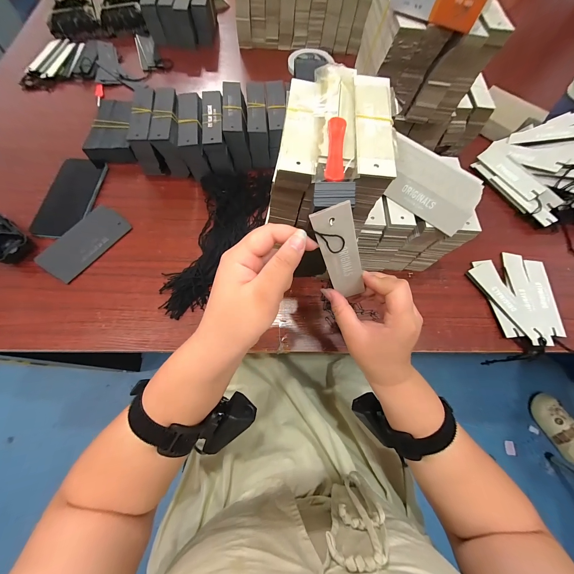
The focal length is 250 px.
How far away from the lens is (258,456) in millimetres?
390

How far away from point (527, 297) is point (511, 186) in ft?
0.731

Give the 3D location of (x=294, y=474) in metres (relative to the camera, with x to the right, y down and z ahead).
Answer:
(0.011, 0.263, 0.354)

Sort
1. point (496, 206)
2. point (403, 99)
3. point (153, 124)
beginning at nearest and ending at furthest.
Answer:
point (403, 99), point (153, 124), point (496, 206)

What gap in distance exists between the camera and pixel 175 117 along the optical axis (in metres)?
0.422

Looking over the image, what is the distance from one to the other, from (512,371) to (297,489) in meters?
1.120

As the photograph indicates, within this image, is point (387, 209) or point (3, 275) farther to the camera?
point (3, 275)

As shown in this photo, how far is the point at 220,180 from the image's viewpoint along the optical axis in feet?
1.439

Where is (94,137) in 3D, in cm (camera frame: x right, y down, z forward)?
(-33.6, -26.1, 44.2)

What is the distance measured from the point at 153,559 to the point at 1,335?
1.221 ft

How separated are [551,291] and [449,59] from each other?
0.376 metres

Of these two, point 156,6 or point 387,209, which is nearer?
point 387,209

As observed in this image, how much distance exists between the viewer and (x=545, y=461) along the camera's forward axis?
0.959 m

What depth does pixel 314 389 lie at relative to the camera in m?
0.525

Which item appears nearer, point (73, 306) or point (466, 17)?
point (466, 17)

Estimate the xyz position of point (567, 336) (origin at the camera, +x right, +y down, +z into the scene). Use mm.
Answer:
(418, 74, 378)

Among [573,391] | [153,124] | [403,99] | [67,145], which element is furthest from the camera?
[573,391]

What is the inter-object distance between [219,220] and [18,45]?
0.658 m

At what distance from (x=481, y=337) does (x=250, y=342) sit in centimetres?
36.0

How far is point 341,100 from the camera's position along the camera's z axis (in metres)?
0.236

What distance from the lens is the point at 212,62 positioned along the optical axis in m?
0.616

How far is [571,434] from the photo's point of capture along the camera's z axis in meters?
0.917

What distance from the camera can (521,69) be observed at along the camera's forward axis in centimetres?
106.7
